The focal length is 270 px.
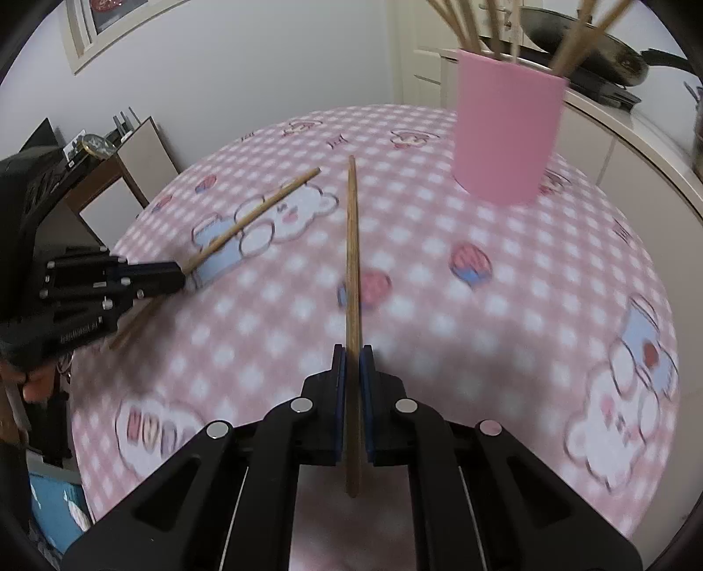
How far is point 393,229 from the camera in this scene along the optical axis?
0.175m

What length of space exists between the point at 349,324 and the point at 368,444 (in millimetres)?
73

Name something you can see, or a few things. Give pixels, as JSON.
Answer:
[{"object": "dark pan", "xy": [612, 59]}, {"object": "small side table", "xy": [114, 167]}]

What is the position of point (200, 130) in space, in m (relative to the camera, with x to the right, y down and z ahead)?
(-0.818, -0.849, 1.135)

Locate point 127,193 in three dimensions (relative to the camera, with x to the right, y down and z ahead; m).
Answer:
(-0.801, -0.334, 0.686)

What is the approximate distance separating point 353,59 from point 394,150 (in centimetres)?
146.3

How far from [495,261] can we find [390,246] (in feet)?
0.220

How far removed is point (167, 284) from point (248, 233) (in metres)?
0.073

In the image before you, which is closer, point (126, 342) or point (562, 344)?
point (562, 344)

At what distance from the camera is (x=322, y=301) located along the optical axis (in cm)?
15.1

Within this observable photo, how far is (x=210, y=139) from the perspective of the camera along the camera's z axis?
47.22 inches

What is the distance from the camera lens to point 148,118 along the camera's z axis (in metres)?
0.866

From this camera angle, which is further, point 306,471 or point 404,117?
point 404,117

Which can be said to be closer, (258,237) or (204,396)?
(204,396)

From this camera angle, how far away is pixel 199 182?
0.868 feet

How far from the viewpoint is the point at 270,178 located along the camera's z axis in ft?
0.775

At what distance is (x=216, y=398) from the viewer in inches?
4.87

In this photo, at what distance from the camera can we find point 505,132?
0.132 metres
